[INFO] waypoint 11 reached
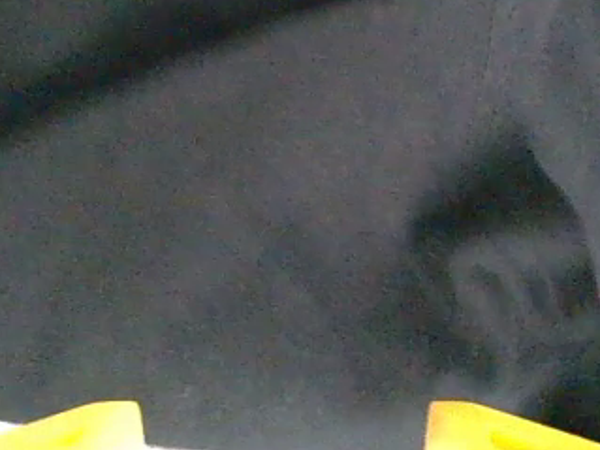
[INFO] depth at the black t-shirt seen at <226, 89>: 15 cm.
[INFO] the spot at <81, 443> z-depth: 8 cm.
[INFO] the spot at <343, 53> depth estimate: 16 cm.
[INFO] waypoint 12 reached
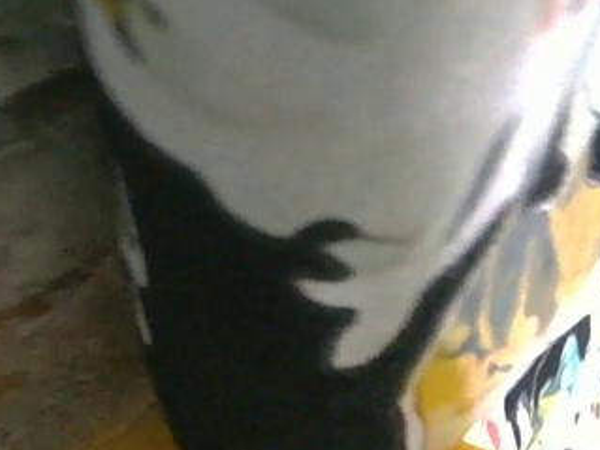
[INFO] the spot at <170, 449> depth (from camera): 8 cm.
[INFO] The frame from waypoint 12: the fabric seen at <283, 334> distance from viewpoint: 5 cm.
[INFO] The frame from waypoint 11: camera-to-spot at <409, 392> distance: 22 cm.
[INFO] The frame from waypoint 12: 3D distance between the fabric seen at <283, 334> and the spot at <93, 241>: 3 cm.
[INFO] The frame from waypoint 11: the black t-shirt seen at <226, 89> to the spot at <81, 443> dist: 9 cm.
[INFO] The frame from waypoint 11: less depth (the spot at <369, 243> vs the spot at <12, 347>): The spot at <12, 347>.
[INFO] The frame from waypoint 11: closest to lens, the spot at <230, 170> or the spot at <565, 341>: The spot at <230, 170>.
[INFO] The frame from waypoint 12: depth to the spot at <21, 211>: 6 cm.
